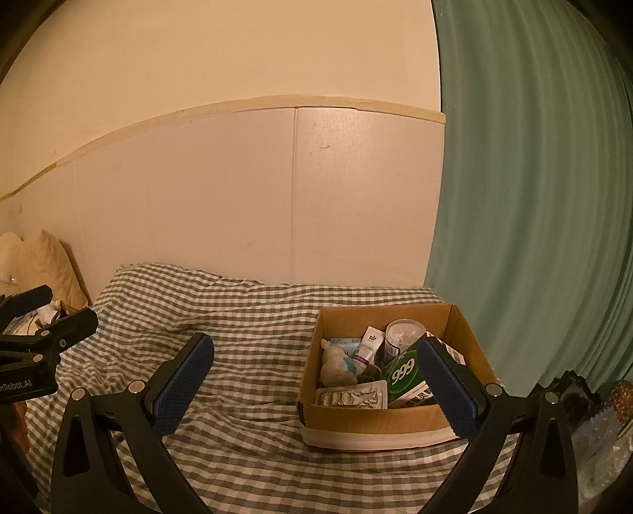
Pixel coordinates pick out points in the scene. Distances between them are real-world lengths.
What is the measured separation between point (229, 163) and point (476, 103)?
2.049ft

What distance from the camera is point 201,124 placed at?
0.443 metres

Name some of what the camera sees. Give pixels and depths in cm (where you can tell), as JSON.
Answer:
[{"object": "teal curtain", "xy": [534, 198]}, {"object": "checked bed cover", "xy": [245, 364], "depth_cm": 38.8}, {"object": "brown cardboard box", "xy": [380, 423], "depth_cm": 19.3}, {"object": "blister pack", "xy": [352, 395], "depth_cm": 26.0}, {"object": "round jar", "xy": [402, 336], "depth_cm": 31.7}, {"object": "small plush toy", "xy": [334, 362], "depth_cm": 29.4}]

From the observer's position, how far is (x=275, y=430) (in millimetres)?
253

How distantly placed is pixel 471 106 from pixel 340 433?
698mm

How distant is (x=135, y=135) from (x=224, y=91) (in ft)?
0.909

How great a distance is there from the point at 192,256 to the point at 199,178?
19.6 centimetres

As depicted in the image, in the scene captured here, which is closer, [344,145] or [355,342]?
[355,342]

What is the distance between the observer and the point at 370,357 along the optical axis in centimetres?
32.8

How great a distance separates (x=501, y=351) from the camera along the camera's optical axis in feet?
2.346

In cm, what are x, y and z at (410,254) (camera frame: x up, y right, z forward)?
(2.3, 21.8, 53.9)

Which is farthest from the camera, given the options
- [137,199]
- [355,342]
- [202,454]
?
[137,199]

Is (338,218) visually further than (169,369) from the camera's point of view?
Yes

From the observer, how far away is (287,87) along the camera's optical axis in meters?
0.414

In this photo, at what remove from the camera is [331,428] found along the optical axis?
8.04 inches

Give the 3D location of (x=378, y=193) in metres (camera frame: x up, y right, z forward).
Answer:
(0.148, 0.130, 0.492)

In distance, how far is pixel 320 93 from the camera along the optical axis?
41.8cm

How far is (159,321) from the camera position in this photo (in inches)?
17.48
